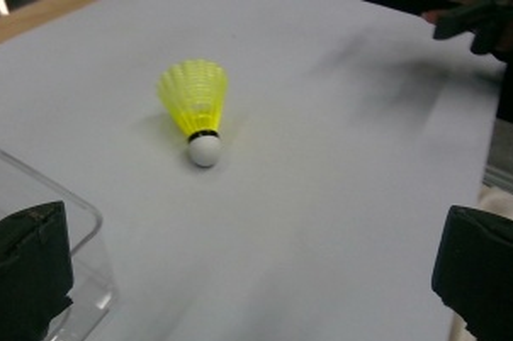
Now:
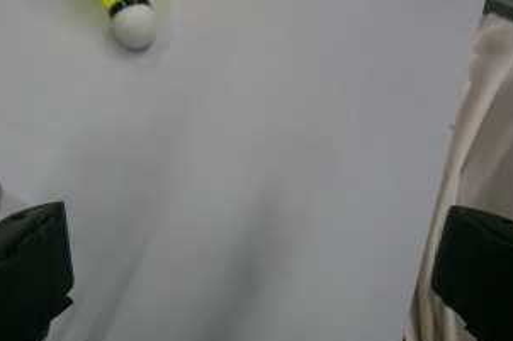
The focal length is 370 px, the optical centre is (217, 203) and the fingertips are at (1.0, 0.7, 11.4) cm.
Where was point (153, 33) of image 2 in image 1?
[218, 157]
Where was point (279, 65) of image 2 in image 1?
[313, 193]
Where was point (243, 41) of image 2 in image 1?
[286, 173]
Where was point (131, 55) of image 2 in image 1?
[198, 170]
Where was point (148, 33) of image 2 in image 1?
[214, 156]
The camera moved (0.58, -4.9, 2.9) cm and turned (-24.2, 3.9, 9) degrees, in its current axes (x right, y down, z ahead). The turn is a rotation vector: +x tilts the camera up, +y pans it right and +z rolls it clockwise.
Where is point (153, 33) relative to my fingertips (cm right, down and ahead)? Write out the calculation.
Match in image 1: (218, 157)
Lens distortion: small
With the camera's turn undone = (218, 157) rotated by (24.2, -3.9, -9) degrees = (168, -19)
Shift in y = -19 - 33 = -52 px
Pixels from centre = -19 - 203 = -222 px
Depth = (focal length · move down - pixels from centre · move ahead) / shift = (370 · (-4.9) - (-222) · 2.9) / (-52) = (-1813 - (-643.8)) / (-52) = -1169.2 / (-52) = 22.5 cm
Right of the camera ≈ -3.9 cm
Down from the camera ≈ -10.5 cm
Offset = (right, down, depth) - fingertips = (-3.9, -10.5, 22.5) - (1.0, 0.7, 11.4) = (-4.9, -11.2, 11.1) cm
Between the fingers? no
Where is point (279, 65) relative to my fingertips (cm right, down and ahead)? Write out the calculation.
Match in image 1: (313, 193)
Lens distortion: small
With the camera's turn undone = (313, 193) rotated by (24.2, -3.9, -9) degrees = (280, 11)
Shift in y = 11 - 65 = -54 px
Pixels from centre = 11 - 203 = -192 px
Depth = (focal length · move down - pixels from centre · move ahead) / shift = (370 · (-4.9) - (-192) · 2.9) / (-54) = (-1813 - (-556.8)) / (-54) = -1256.2 / (-54) = 23.3 cm
Right of the camera = (x - centre x) · depth / focal length = (279 - 217) · 23.3 / 370 = 3.9 cm
Down from the camera = (y - centre y) · depth / focal length = (65 - 203) · 23.3 / 370 = -8.7 cm
Offset = (right, down, depth) - fingertips = (3.9, -8.7, 23.3) - (1.0, 0.7, 11.4) = (2.9, -9.4, 11.9) cm
Between the fingers? no
